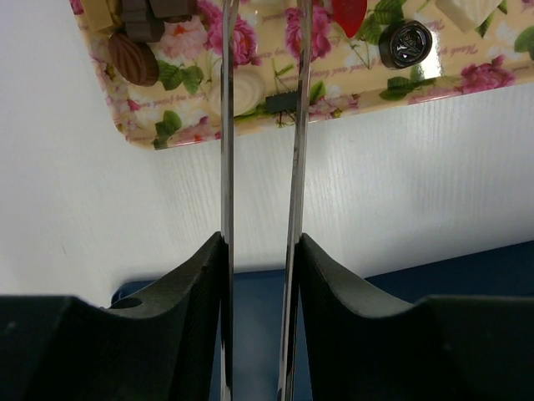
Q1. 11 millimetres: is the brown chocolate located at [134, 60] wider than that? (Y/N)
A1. Y

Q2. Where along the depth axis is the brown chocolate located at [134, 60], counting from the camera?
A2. 20.3 centimetres

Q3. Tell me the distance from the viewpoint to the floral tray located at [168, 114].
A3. 23.0 centimetres

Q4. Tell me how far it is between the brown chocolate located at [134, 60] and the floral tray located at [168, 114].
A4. 4.0 centimetres

